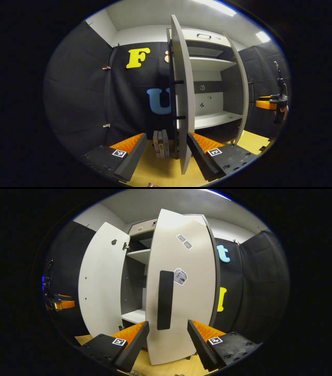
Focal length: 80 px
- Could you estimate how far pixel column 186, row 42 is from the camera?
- In this image, the depth of pixel column 186, row 42 is roughly 18.2 inches.
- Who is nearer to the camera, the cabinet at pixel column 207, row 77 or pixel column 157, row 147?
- Of pixel column 157, row 147 and the cabinet at pixel column 207, row 77, the one nearer the lens is pixel column 157, row 147.
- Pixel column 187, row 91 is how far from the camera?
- The distance between the lens and pixel column 187, row 91 is 6.6 inches.
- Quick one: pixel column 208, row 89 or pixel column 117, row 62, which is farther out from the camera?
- Of pixel column 117, row 62 and pixel column 208, row 89, the camera is farther from pixel column 117, row 62.
